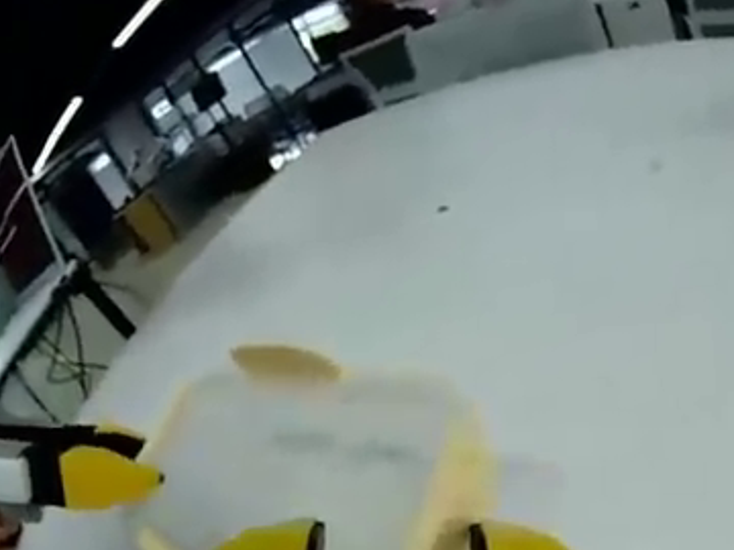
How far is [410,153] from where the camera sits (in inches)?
23.91

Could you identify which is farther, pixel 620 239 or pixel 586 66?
pixel 586 66

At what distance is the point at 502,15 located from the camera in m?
0.814

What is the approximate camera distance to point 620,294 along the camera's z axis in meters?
0.228

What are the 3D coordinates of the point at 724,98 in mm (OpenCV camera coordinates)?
(423, -237, 358)

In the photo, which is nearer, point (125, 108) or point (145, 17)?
point (145, 17)

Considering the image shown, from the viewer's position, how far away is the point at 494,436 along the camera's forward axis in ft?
0.647

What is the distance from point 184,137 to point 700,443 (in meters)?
5.597

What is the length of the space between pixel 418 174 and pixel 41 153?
6.034 m

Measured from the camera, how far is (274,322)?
39.9 centimetres

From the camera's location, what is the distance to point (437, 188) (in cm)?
46.7

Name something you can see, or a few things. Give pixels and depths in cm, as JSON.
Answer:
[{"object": "container", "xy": [321, 453], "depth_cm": 24.3}]

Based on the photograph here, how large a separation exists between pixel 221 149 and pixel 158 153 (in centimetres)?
93.7

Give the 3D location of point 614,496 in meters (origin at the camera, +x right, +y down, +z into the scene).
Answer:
(0.105, 0.090, 0.142)

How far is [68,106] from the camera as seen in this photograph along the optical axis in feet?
14.230

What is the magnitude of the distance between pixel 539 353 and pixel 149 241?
5.248 m

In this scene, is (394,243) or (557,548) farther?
(394,243)

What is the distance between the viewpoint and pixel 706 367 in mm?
162
